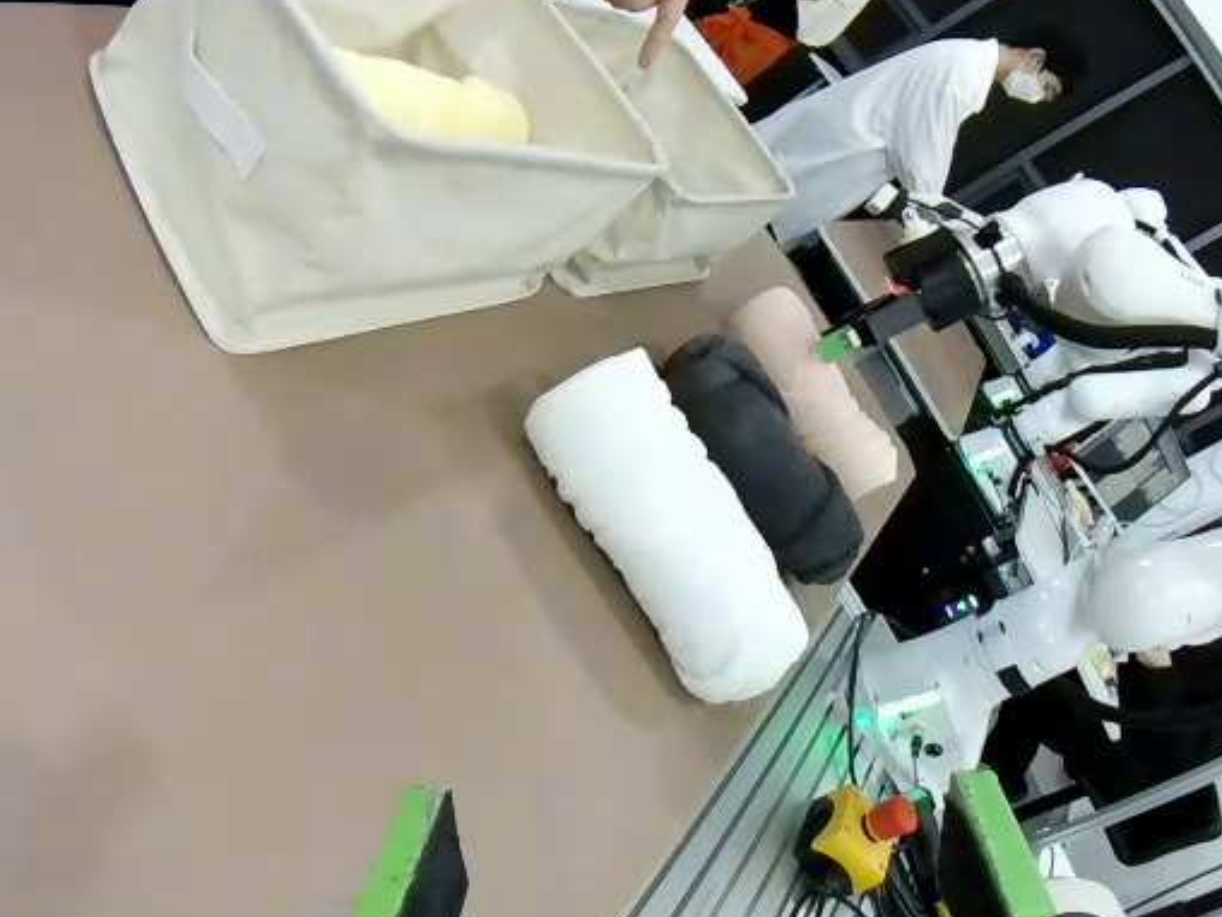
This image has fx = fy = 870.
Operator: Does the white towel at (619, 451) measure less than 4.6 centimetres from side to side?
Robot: no
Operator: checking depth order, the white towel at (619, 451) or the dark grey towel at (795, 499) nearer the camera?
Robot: I'd say the white towel.
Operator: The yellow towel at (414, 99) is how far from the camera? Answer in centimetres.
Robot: Roughly 43.8 centimetres from the viewpoint.
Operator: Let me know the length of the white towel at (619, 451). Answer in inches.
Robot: around 8.2 inches
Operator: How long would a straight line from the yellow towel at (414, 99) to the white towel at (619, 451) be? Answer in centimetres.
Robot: Approximately 24.1 centimetres.
